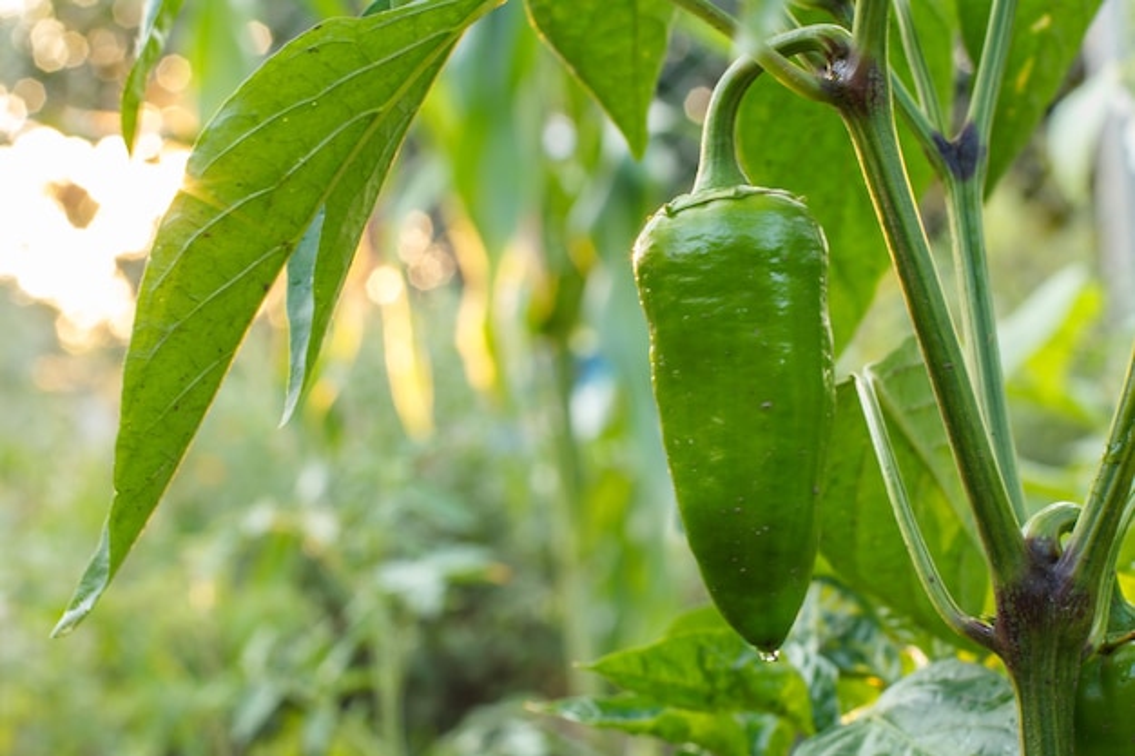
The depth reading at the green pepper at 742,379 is 35.8 centimeters.
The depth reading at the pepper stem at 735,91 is 37.7 centimeters.
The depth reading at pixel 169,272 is 36.5 centimeters.
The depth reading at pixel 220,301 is 37.1 centimeters.
